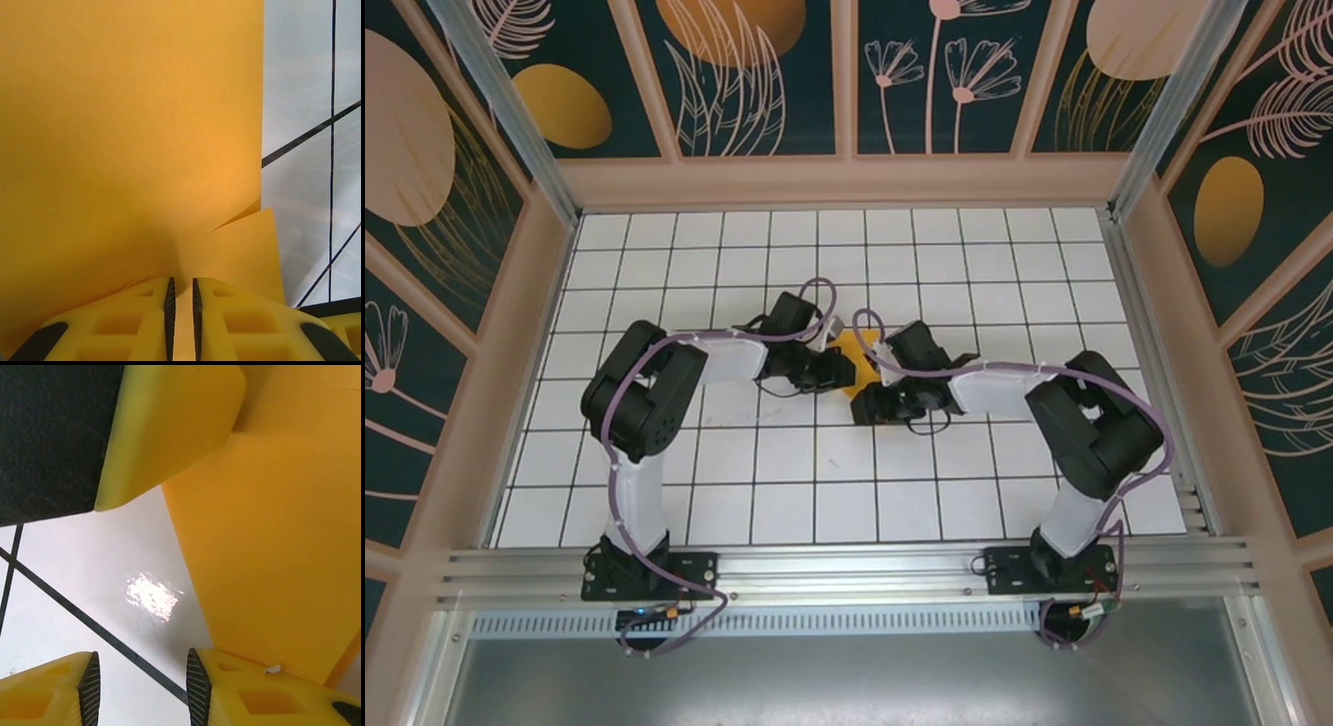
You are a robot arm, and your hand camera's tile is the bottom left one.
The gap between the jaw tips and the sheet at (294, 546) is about 50 millimeters.
